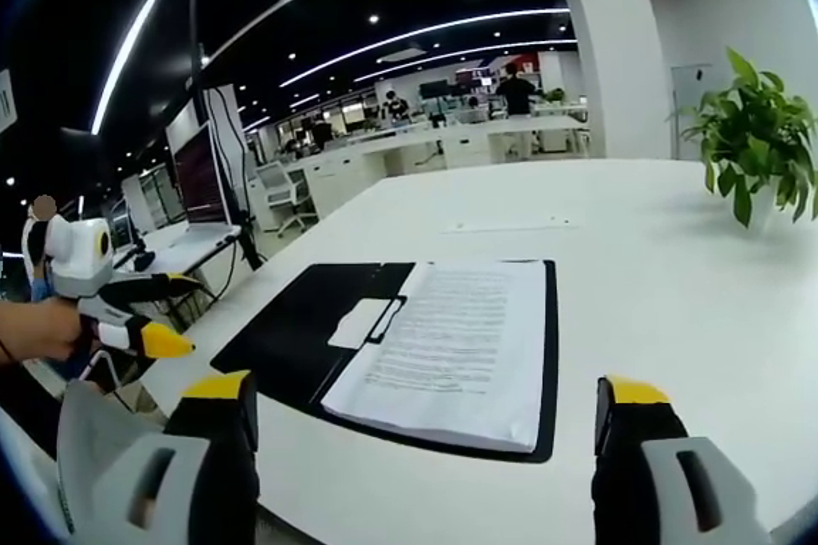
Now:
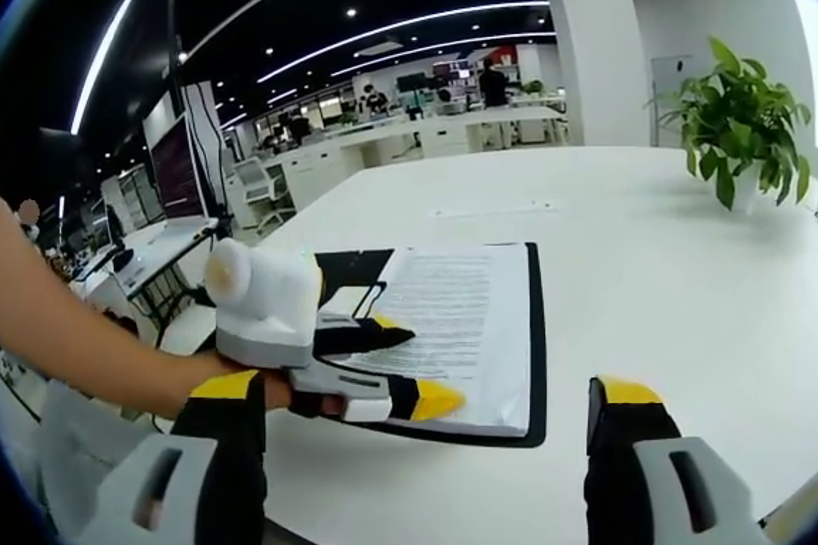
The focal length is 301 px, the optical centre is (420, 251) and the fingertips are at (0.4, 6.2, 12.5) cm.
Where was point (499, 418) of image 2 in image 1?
[508, 434]
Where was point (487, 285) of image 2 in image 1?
[505, 303]
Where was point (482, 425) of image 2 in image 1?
[492, 438]
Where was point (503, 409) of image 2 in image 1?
[513, 425]
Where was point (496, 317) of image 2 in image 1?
[511, 334]
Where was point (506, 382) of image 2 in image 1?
[517, 398]
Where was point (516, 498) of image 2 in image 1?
[519, 509]
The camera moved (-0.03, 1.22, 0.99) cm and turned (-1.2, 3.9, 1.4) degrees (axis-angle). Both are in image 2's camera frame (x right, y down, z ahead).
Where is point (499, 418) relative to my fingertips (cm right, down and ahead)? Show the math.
Same point in image 1: (508, 434)
Lens distortion: too large to triangulate
Depth ≈ 20.3 cm
Right of the camera ≈ 6.2 cm
Down from the camera ≈ 13.1 cm
Offset = (right, down, depth) − fingertips = (6.2, 13.1, 20.3) − (0.4, 6.2, 12.5) = (5.8, 6.9, 7.8) cm
Would the fingertips close on that exact spot? no
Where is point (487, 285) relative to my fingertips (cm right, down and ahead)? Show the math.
Same point in image 1: (505, 303)
Lens distortion: small
Without the rotation = (505, 303) rotated by (1.2, -3.9, -1.4) degrees = (484, 294)
Disparity in y = 294 − 285 = 9 px, too small to triangulate
Depth ≈ 35.7 cm
Right of the camera ≈ 8.2 cm
Down from the camera ≈ 4.2 cm
Offset = (right, down, depth) − fingertips = (8.2, 4.2, 35.7) − (0.4, 6.2, 12.5) = (7.8, -2.0, 23.2) cm
Would the fingertips close on that exact spot? no
